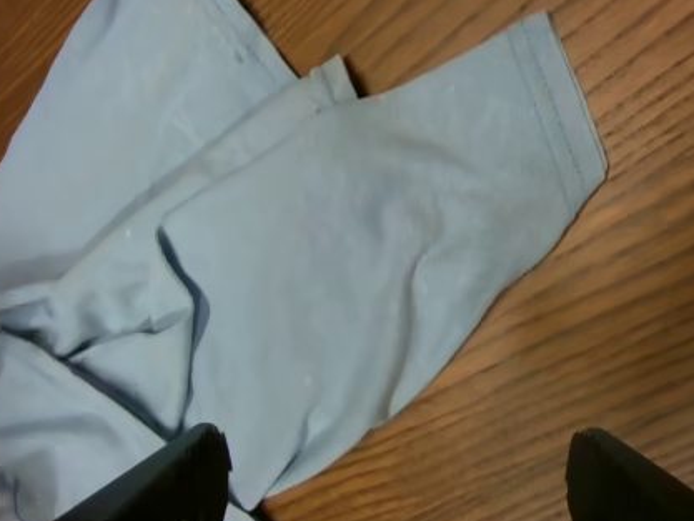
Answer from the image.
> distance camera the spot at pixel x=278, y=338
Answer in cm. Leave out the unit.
25.2
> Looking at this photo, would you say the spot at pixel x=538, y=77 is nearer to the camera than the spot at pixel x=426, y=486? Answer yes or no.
yes
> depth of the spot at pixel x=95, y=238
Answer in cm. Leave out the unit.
29.9
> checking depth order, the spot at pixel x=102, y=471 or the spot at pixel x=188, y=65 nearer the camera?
spot at pixel x=188, y=65
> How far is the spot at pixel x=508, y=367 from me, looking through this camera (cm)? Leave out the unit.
20.6
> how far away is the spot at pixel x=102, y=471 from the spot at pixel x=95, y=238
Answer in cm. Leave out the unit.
13.0
